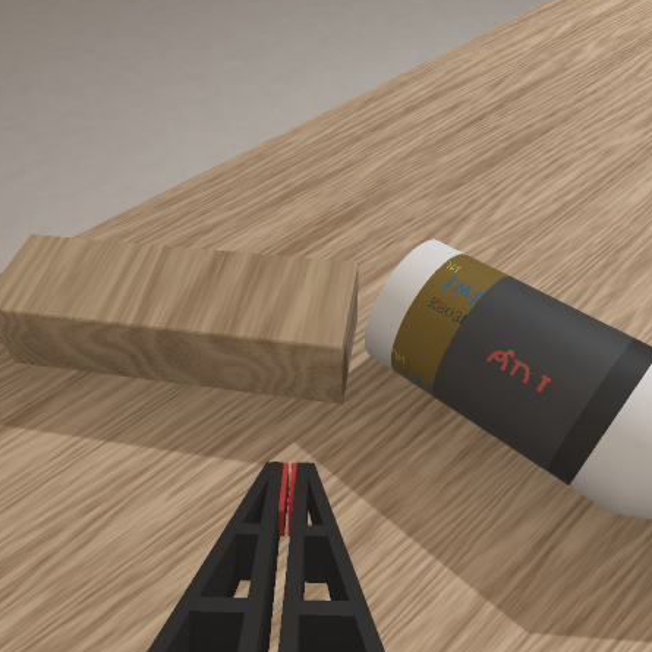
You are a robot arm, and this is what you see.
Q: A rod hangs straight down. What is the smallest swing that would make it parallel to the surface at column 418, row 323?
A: Approximately 41 deg
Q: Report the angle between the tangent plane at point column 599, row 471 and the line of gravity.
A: Approximately 16 deg
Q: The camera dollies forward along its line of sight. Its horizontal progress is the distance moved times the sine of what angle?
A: Approximately 41 deg
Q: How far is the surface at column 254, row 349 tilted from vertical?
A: Approximately 0 deg
